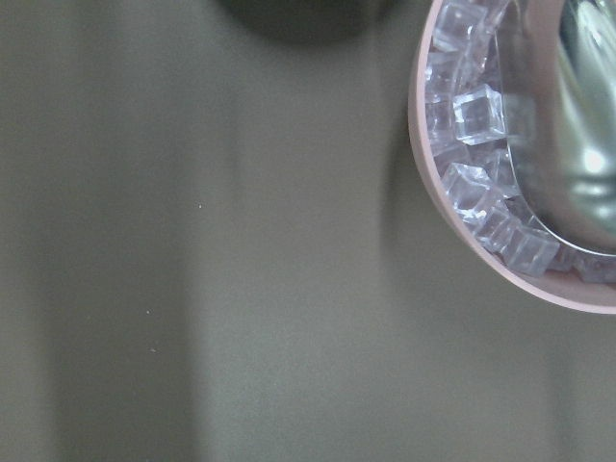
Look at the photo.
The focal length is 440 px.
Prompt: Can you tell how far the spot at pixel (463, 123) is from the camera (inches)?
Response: Roughly 9.1in

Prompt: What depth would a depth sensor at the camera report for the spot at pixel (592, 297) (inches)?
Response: Roughly 8.6in

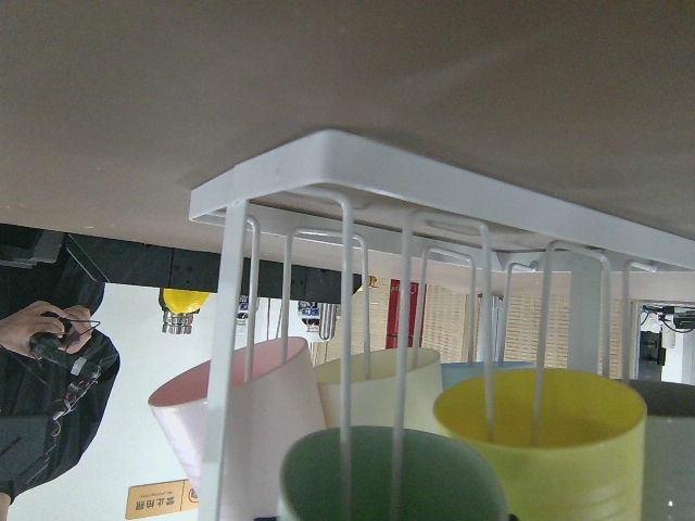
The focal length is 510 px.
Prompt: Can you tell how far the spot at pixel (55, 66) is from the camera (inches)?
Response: Roughly 4.4in

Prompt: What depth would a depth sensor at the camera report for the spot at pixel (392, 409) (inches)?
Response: Roughly 9.5in

